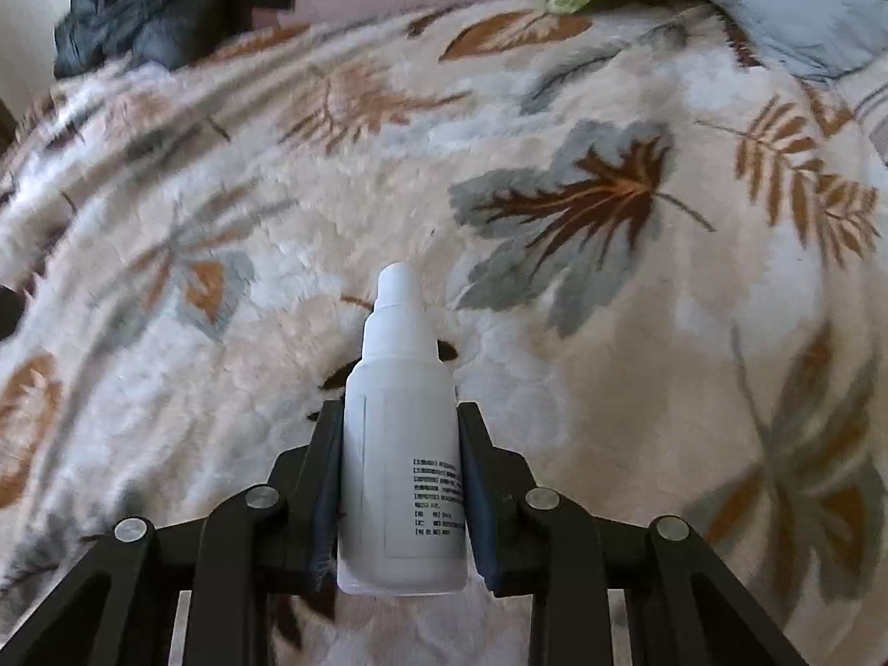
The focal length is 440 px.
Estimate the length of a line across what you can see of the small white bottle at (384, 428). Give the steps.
Actual span ~ 2.7 cm
Opposite edges: (343, 428), (458, 430)
Span in the image = sqrt((458 - 343)**2 + (430 - 428)**2) = 115 px
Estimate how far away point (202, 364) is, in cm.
20.7
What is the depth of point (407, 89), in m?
0.326
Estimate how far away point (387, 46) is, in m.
0.393
